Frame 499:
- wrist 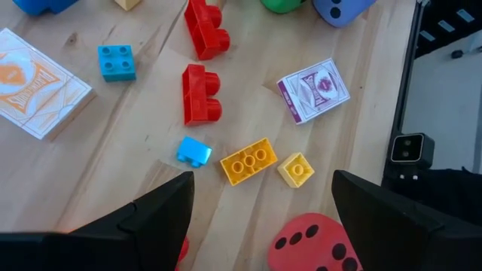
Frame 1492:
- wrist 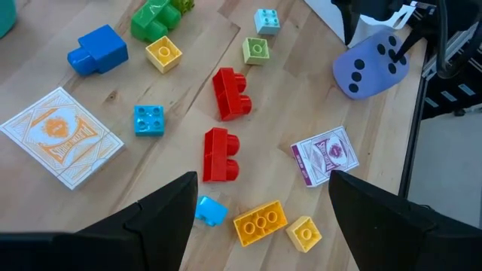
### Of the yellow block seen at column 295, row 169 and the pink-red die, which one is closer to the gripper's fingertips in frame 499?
the pink-red die

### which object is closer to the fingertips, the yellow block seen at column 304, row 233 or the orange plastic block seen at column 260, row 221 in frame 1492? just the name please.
the orange plastic block

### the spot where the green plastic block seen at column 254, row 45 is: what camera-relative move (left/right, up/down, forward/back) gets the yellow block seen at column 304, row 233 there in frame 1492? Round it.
left by 6 cm, up by 26 cm and forward by 4 cm

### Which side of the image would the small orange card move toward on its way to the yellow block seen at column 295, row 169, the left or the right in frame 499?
right

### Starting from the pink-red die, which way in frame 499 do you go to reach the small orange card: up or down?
up

